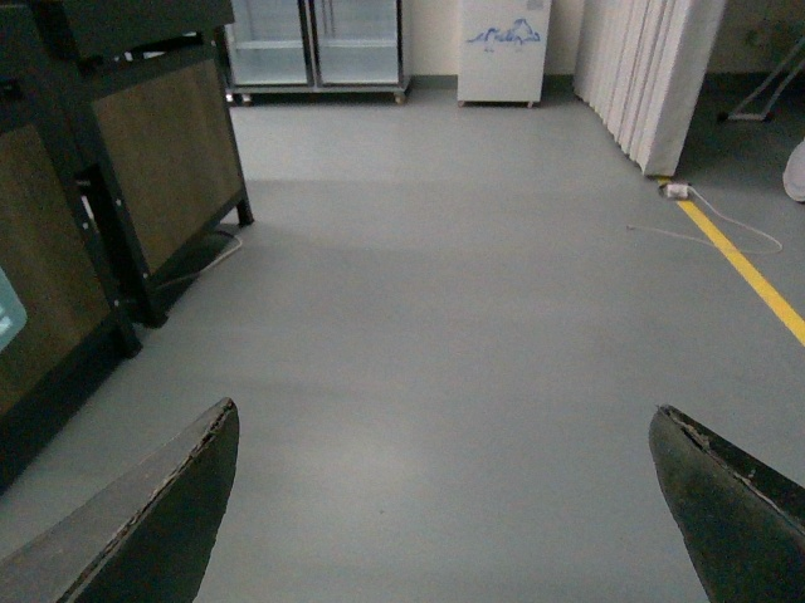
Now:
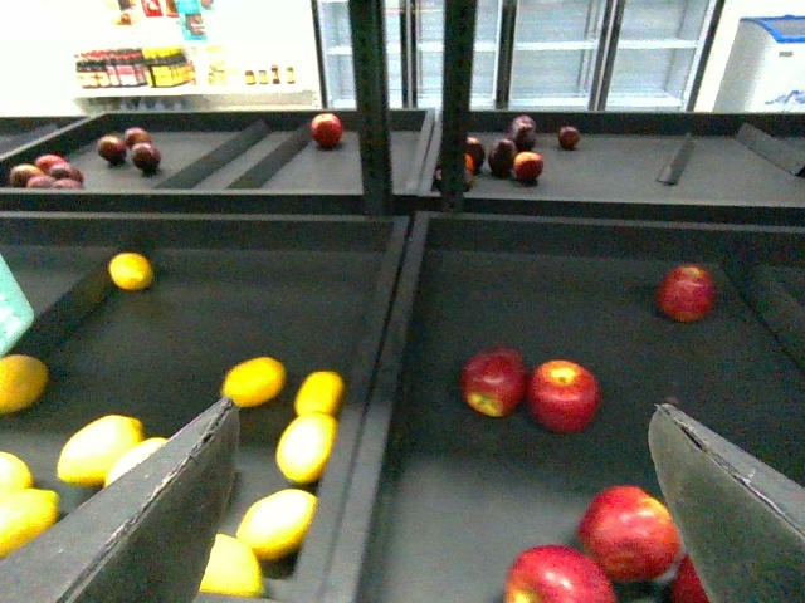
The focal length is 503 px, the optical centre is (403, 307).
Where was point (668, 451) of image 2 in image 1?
on the gripper
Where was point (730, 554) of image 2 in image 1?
on the gripper
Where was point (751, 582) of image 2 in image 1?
on the gripper
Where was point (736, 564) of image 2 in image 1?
on the gripper
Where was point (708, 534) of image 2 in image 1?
on the gripper
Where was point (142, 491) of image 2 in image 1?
on the gripper
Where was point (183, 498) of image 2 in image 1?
on the gripper
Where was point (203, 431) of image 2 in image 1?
on the gripper
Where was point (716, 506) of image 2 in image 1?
on the gripper
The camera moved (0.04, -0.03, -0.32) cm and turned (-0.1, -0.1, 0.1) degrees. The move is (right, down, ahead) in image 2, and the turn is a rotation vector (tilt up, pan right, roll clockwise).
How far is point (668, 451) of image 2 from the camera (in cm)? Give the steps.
Same point in image 1: it moves with the camera, so can't triangulate
Estimated depth ≈ 9.5 cm
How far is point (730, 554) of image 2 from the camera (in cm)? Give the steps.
Same point in image 1: it moves with the camera, so can't triangulate
Estimated depth ≈ 8.0 cm
